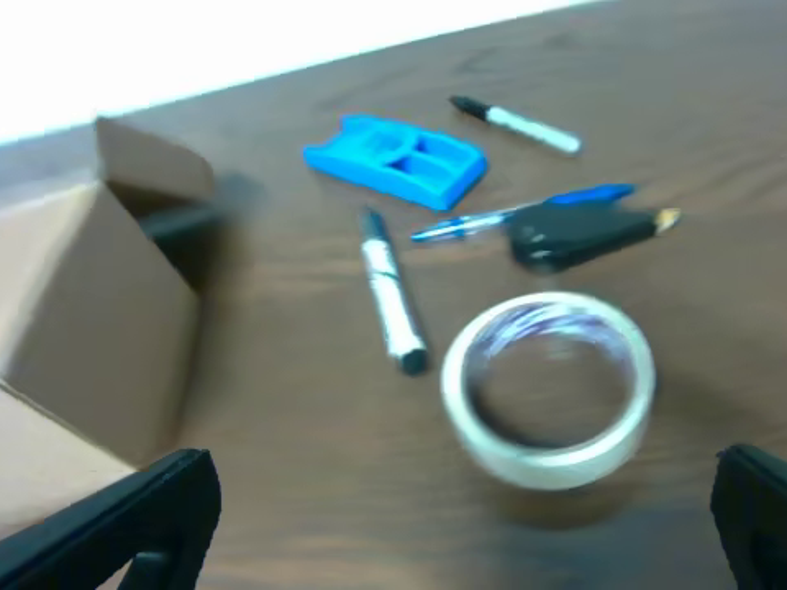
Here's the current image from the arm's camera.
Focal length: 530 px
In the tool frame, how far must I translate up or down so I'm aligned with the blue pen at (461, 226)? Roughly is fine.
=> Down 3 cm
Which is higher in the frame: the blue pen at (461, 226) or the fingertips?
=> The blue pen at (461, 226)
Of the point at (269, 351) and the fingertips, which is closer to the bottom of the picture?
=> The fingertips
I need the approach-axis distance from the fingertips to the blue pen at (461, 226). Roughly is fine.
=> Approx. 25 cm
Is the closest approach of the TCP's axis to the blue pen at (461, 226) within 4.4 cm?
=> Yes
